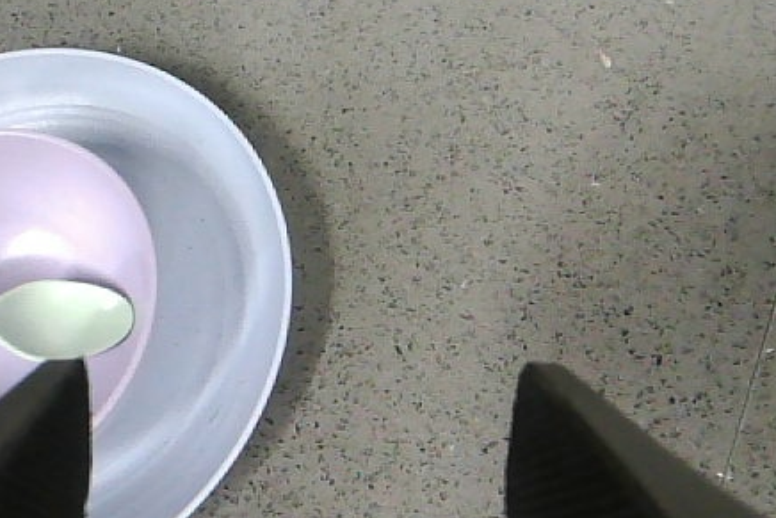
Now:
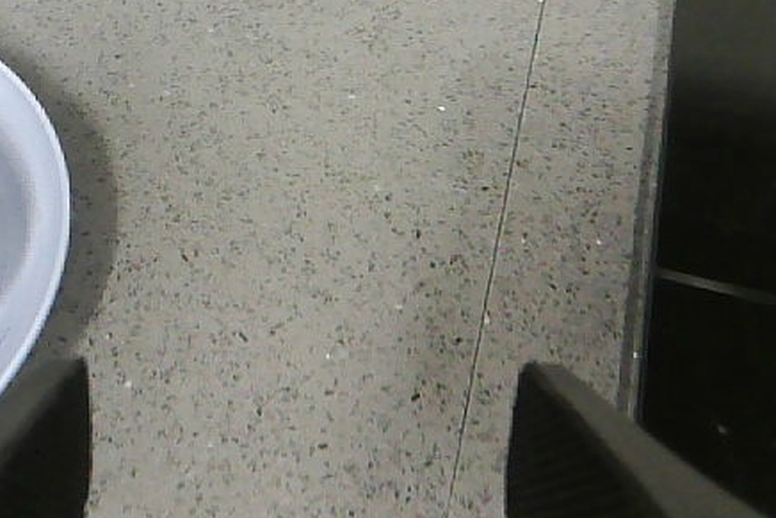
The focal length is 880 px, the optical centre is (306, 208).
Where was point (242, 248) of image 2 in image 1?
[460, 348]
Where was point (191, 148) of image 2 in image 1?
[413, 225]
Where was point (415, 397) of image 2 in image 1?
out of view
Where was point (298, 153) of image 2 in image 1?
[529, 246]
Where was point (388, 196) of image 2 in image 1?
[628, 310]
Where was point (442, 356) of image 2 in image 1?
hidden
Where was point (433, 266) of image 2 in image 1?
[673, 402]
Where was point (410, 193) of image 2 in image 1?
[653, 309]
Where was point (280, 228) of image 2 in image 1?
[502, 331]
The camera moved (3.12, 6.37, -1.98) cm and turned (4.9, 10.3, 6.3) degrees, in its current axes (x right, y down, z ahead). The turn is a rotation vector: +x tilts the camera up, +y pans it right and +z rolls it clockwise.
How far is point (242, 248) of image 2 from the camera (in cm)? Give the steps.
Same point in image 1: (460, 348)
Lens distortion: small
Without the rotation = (460, 348) rotated by (-4.9, -10.3, -6.3) degrees = (320, 414)
Disparity in y = 414 − 248 = 166 px
Pixels from centre = 414 − 208 = 206 px
Depth = (focal length × move down − pixels from centre × move ahead) ÷ disparity = (880 × 6.37 − 206 × (-1.98)) ÷ 166 = (5605.6 − (-407.88)) ÷ 166 = 6013.48 ÷ 166 = 36.2 cm
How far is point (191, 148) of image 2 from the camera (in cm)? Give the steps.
Same point in image 1: (413, 225)
Lens distortion: small
Without the rotation = (413, 225) rotated by (-4.9, -10.3, -6.3) degrees = (260, 297)
Disparity in y = 297 − 148 = 149 px
Pixels from centre = 297 − 208 = 89 px
Depth = (focal length × move down − pixels from centre × move ahead) ÷ disparity = (880 × 6.37 − 89 × (-1.98)) ÷ 149 = (5605.6 − (-176.22)) ÷ 149 = 5781.82 ÷ 149 = 38.8 cm
